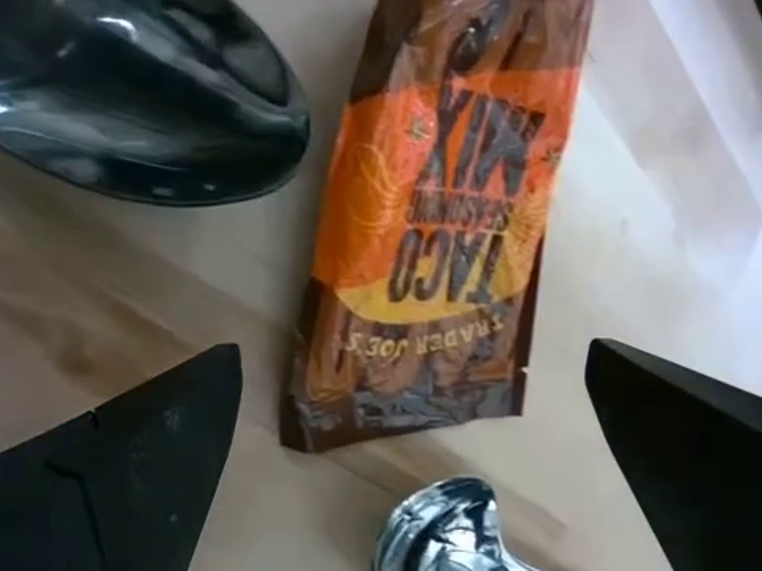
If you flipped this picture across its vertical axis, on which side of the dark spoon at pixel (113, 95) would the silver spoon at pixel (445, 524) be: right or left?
Left
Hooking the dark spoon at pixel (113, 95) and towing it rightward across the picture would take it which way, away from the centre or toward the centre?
Toward the centre
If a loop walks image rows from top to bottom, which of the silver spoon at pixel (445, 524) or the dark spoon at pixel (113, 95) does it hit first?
The dark spoon
